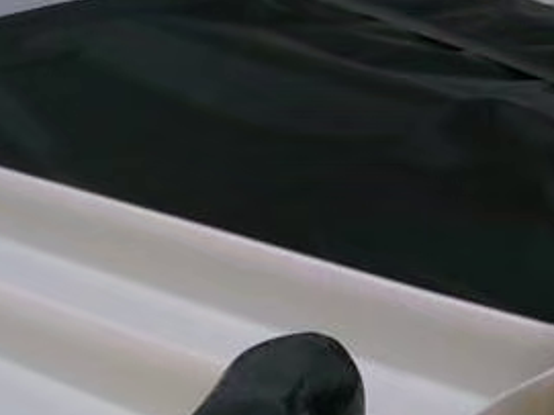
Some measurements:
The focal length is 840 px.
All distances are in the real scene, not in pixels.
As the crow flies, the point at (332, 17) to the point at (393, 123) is 166 millimeters.
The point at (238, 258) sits 236 millimeters from the camera.
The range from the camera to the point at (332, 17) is 523 millimeters.
